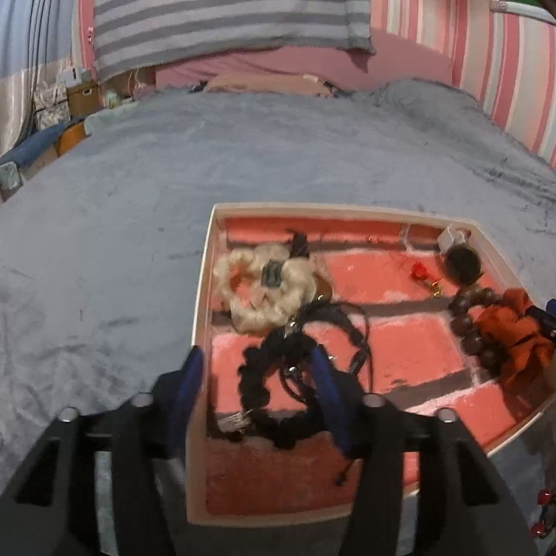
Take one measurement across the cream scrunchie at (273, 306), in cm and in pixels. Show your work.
Physical size ≈ 6.9 cm
Opposite edges: (218, 296), (314, 279)
Size in pixels = sqrt((314 - 218)^2 + (296 - 279)^2) = 97 px
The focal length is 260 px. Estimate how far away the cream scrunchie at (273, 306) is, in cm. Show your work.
Depth = focal length * physical size / size in pixels = 260 * 6.9 / 97 = 18.5 cm
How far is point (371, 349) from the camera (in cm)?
17.1
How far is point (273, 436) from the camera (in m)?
0.13
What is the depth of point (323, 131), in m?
0.55
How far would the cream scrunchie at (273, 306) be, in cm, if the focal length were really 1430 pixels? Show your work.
Depth = focal length * physical size / size in pixels = 1430 * 6.9 / 97 = 101.7 cm
